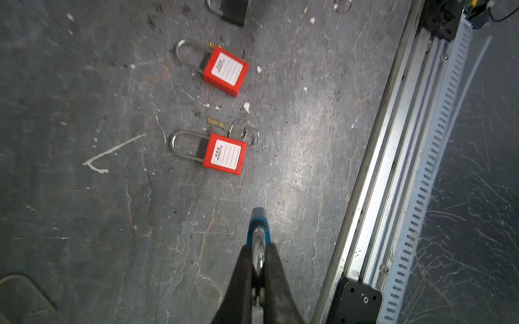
The estimated width of the white label @ 228,68 is 0.030m.
The distance from the camera to the white label @ 228,68 is 0.220m.
